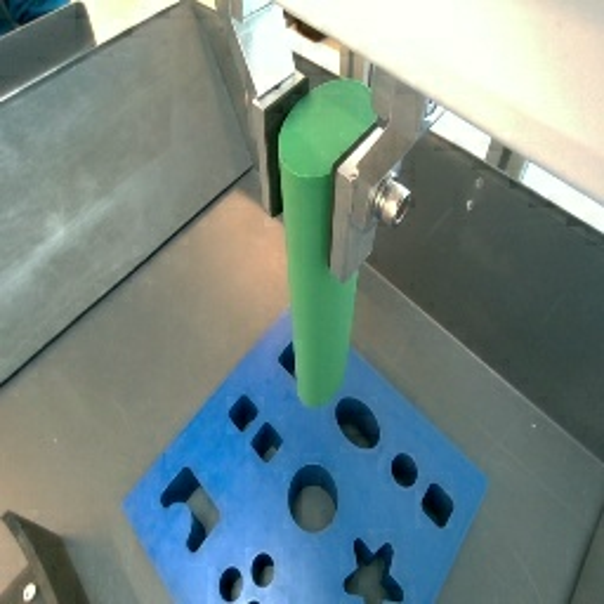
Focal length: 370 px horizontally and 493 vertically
<question>What distance is the peg at pixel column 319, row 286 from the camera at? Answer in a sentence.</question>
<answer>The camera is separated from the peg at pixel column 319, row 286 by 150mm.</answer>
<question>Tell which is farther away: the spot at column 581, row 539 or the spot at column 86, row 57. Answer in a sentence.</question>
<answer>As for the spot at column 581, row 539 and the spot at column 86, row 57, the farther away is the spot at column 86, row 57.</answer>
<question>How far is the spot at column 239, row 477 to the peg at pixel column 319, row 286? Answer in a sentence.</question>
<answer>The estimated distance from the peg at pixel column 319, row 286 to the spot at column 239, row 477 is 224mm.</answer>
<question>is the spot at column 218, row 112 behind the spot at column 376, row 437 depth-wise
True or false?</question>
<answer>true</answer>
<question>depth of the spot at column 239, row 477
Answer in a sentence.</question>
<answer>In camera coordinates, the spot at column 239, row 477 has a depth of 328mm.</answer>
<question>At what distance from the camera does the spot at column 107, row 371 appear? Answer in a sentence.</question>
<answer>From where the picture was taken, the spot at column 107, row 371 is about 439mm away.</answer>
<question>Estimate the distance between the camera and the spot at column 522, row 555. Answer in a sentence.</question>
<answer>The z-distance from the camera to the spot at column 522, row 555 is 335mm.</answer>
